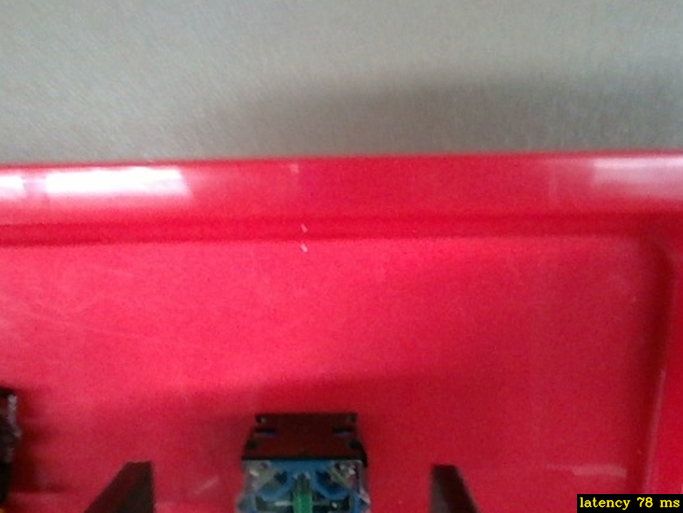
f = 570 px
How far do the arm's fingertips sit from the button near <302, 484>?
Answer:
1.5cm
